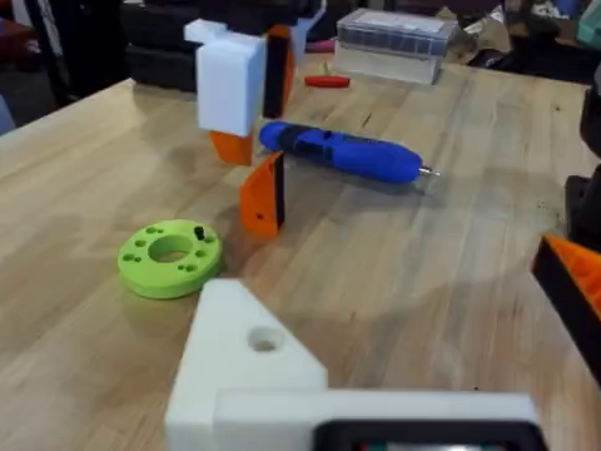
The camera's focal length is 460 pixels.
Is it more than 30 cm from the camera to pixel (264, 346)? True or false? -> False
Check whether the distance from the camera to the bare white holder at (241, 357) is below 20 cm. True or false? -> True
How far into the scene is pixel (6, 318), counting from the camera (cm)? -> About 37.2 cm
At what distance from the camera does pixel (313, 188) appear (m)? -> About 0.528 m
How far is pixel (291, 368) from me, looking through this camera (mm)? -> About 123 mm
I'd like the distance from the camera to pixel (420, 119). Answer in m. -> About 0.687 m
